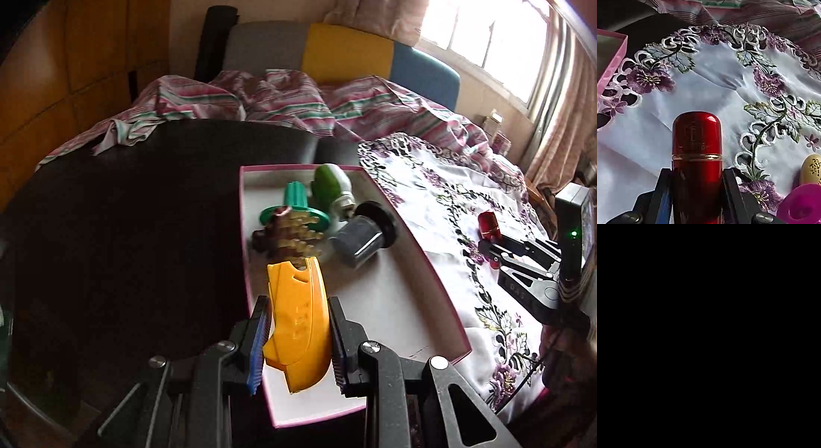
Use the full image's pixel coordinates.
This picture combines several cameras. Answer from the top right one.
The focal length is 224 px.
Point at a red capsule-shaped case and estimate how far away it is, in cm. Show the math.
Location: (698, 174)
Endpoints: (672, 181), (722, 181)
Size in the image = 722 - 672 = 50 px
True size ~ 2.5 cm
Distance from the camera = focal length * true size / size in the image = 224 * 2.5 / 50 = 11.2 cm
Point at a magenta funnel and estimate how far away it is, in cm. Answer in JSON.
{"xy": [803, 205], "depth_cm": 19.0}
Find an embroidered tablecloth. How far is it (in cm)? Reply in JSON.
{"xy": [636, 152], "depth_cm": 19.6}
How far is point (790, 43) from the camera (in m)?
0.468
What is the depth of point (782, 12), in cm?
52.3
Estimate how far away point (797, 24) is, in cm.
49.6
